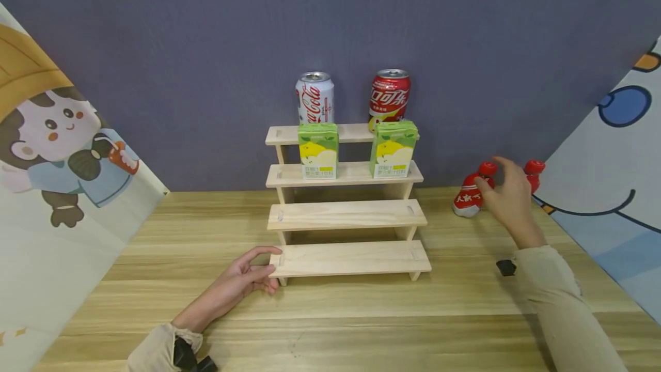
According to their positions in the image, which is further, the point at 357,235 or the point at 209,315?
the point at 357,235

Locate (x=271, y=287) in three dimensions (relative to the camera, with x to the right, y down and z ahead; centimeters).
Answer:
(-9.8, 19.9, 42.4)

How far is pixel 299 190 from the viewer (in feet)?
2.17

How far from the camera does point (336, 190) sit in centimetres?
69.5

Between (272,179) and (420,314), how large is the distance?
374mm

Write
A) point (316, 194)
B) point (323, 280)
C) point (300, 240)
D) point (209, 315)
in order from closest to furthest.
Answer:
point (209, 315)
point (323, 280)
point (300, 240)
point (316, 194)

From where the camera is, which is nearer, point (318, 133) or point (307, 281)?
point (318, 133)

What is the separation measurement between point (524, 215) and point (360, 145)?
350 millimetres

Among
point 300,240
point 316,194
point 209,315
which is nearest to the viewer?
point 209,315

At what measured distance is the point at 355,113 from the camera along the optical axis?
1.586 ft

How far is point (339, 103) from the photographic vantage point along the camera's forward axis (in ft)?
1.52

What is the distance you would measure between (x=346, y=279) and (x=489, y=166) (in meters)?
0.39

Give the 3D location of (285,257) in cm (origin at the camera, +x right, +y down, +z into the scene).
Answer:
(-7.9, 14.8, 45.3)

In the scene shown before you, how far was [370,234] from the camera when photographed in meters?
0.57

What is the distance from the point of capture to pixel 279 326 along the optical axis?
0.41 meters

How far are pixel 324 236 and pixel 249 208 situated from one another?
8.56 inches

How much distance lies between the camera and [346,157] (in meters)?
0.59

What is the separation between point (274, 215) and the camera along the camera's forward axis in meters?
0.46

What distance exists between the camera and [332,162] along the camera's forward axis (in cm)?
42.2

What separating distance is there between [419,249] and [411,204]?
0.314ft

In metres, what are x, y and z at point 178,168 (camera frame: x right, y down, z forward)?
(-0.380, -0.051, 0.616)

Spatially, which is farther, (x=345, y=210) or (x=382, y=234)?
(x=382, y=234)

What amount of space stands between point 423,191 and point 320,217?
1.181 feet
